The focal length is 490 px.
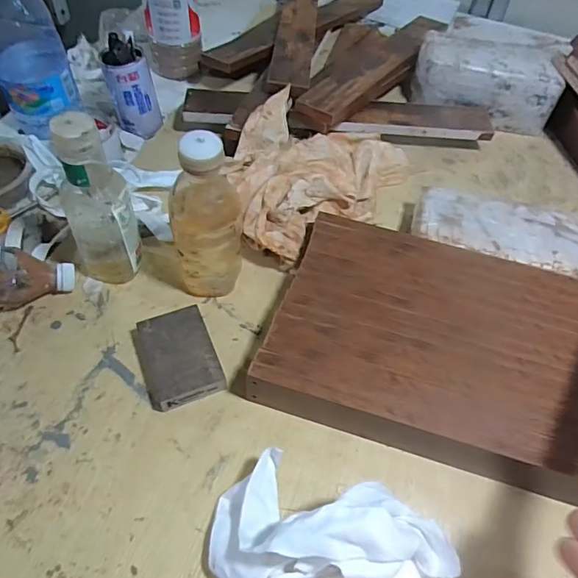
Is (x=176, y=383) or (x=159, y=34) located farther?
(x=159, y=34)

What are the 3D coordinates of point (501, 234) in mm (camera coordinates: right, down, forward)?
(259, -66, 600)

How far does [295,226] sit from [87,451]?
34.2cm

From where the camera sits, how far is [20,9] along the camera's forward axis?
63.0 cm

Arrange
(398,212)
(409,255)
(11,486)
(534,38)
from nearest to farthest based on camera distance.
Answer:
(11,486)
(409,255)
(398,212)
(534,38)

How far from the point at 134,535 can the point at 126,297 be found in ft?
0.859

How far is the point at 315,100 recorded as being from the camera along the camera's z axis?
2.248 ft

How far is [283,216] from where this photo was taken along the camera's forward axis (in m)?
0.611

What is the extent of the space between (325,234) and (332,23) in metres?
0.578

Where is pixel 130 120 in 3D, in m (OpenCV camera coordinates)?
(-0.239, -0.254, 0.743)

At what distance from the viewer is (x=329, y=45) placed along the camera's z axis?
95.8cm

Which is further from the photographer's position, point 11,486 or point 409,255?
point 409,255

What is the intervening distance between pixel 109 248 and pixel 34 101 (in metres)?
0.308

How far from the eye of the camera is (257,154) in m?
0.643

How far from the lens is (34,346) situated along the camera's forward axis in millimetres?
546

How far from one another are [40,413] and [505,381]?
466 mm

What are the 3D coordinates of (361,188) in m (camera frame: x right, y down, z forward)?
(0.101, -0.140, 0.688)

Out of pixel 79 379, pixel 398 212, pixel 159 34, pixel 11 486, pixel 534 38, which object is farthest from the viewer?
pixel 534 38

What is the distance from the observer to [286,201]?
607 millimetres

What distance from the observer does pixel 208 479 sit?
0.475 m

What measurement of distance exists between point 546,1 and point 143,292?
1.038 metres

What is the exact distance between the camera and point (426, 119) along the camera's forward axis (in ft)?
2.488
